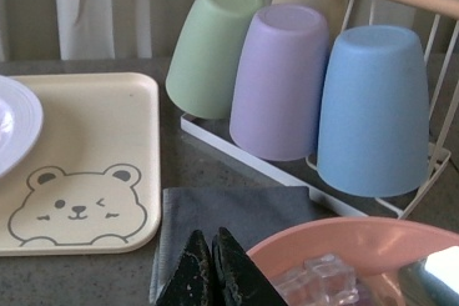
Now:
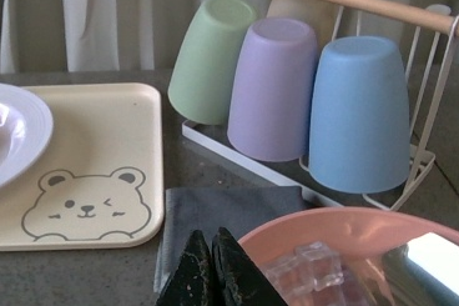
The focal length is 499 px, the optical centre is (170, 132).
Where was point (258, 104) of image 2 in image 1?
[264, 99]
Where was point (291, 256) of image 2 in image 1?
[300, 270]
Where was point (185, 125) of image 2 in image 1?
[183, 118]
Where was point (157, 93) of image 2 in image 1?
[155, 83]
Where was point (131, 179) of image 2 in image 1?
[126, 177]
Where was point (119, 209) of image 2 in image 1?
[112, 210]
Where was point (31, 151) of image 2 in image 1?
[20, 146]
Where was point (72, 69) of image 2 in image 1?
[66, 57]
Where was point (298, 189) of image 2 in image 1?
[305, 189]
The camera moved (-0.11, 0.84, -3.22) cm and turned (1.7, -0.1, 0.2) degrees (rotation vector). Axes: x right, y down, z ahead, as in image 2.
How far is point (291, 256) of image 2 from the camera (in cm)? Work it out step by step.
Match in image 1: (300, 270)
Lens distortion: small
With the camera's turn undone = (300, 270) rotated by (-1.7, 0.1, -0.2) degrees = (303, 286)
Shift in y = 286 − 256 = 30 px
Pixels from centre = 286 − 132 = 154 px
Depth = (focal length × move down − pixels from centre × move ahead) / shift = (499 × 0.84 − 154 × (-3.22)) / 30 = (419.16 − (-495.88)) / 30 = 915.04 / 30 = 30.5 cm
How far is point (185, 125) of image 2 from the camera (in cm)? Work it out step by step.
Match in image 1: (183, 118)
Lens distortion: small
With the camera's turn undone = (183, 118) rotated by (-1.7, 0.1, -0.2) degrees = (184, 133)
Shift in y = 133 − 125 = 8 px, too small to triangulate
Depth ≈ 54.8 cm
